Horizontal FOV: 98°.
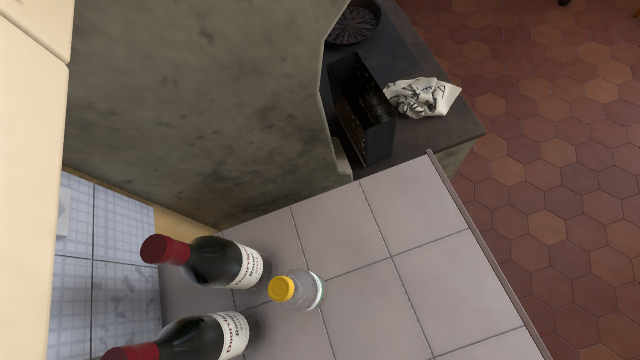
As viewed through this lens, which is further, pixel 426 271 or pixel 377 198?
pixel 377 198

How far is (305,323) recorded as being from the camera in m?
0.53

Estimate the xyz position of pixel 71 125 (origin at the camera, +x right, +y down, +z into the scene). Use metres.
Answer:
(-0.373, -0.082, 0.421)

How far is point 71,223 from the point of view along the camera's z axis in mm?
460

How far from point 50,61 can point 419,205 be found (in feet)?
1.85

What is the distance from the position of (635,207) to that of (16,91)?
1989 millimetres

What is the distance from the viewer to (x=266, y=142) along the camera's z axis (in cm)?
61.5

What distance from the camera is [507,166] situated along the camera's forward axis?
57.95 inches

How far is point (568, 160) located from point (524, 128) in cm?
25.7

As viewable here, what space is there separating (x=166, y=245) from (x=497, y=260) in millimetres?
1451

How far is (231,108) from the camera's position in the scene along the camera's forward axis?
19.45 inches

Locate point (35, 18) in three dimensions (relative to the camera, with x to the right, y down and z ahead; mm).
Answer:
(-138, -79, 137)

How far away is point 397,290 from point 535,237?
1.19 m

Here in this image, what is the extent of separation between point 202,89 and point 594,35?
232.1 centimetres

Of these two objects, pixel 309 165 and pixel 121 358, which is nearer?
pixel 121 358

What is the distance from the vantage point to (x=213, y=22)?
356 millimetres

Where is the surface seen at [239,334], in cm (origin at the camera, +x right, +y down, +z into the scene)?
(-12.8, 24.7, 44.8)

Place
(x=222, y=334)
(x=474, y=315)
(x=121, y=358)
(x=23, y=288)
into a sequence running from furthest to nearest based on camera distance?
(x=474, y=315)
(x=222, y=334)
(x=121, y=358)
(x=23, y=288)

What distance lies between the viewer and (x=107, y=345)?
444 mm

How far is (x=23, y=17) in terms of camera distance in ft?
0.43

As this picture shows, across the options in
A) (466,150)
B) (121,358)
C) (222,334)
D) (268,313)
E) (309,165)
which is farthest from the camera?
(466,150)

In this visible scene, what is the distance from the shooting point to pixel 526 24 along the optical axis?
179.0cm
